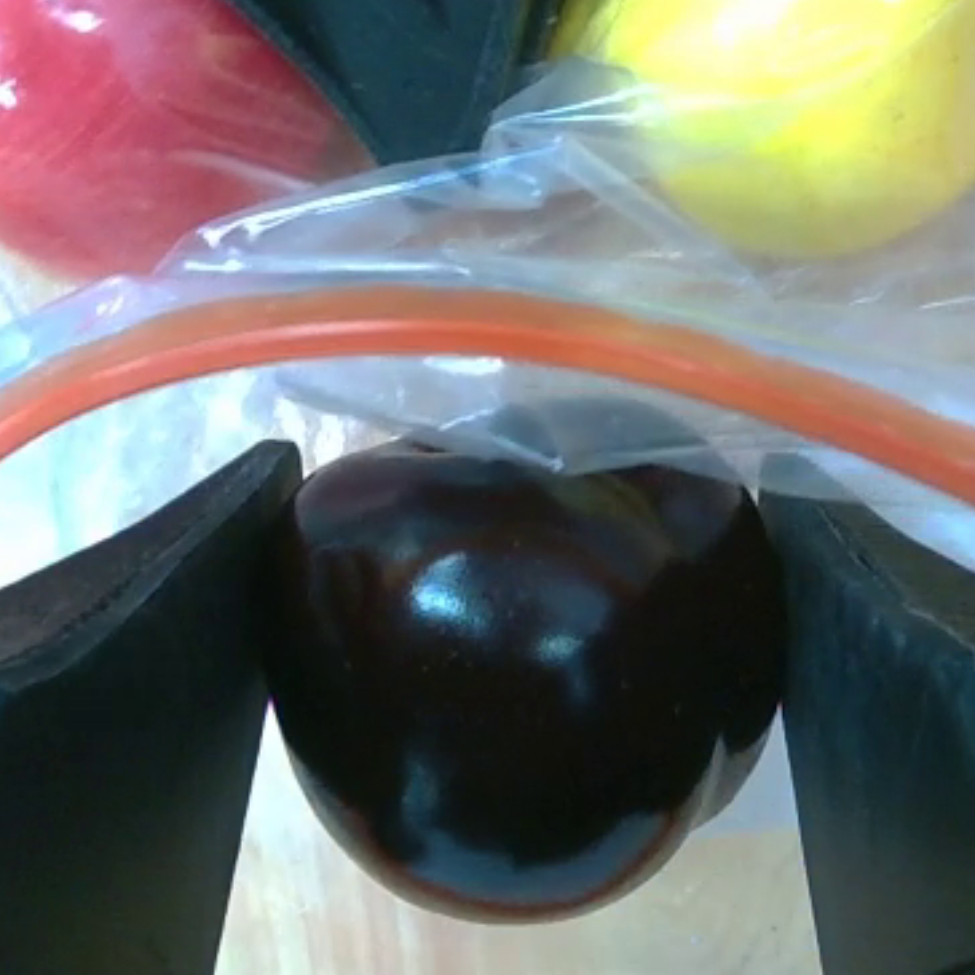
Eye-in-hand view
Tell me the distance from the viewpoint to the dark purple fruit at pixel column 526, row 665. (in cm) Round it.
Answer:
10 cm from the camera.
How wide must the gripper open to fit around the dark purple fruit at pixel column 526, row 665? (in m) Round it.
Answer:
0.06 m or so.
